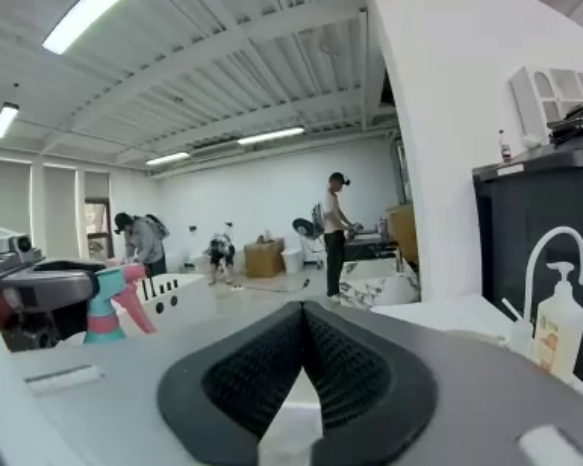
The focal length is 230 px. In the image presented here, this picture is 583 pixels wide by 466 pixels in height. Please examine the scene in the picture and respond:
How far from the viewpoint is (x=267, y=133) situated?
3.567 metres

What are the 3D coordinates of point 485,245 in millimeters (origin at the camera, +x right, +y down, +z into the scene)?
(886, 101, 874)

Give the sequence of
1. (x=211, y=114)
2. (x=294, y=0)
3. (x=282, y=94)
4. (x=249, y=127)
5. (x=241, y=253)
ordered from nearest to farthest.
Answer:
(x=294, y=0) < (x=282, y=94) < (x=211, y=114) < (x=249, y=127) < (x=241, y=253)

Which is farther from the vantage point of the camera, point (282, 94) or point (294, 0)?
point (282, 94)

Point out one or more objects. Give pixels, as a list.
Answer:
- pump bottle (558, 335)

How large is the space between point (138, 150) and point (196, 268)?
9.086 feet

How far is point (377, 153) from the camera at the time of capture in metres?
3.837

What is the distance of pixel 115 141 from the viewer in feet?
11.939

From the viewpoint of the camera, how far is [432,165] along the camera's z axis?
2.812 ft

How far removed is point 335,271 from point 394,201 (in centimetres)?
198.4

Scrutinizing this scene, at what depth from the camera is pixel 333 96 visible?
9.630 ft

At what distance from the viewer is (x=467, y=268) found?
0.872 meters

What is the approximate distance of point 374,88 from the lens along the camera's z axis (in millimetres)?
2416

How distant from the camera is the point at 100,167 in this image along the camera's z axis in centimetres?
435.4

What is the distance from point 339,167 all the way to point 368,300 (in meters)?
3.204

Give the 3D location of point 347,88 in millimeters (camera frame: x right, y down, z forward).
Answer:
(807, -2060, 2795)

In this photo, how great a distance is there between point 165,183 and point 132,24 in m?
4.168
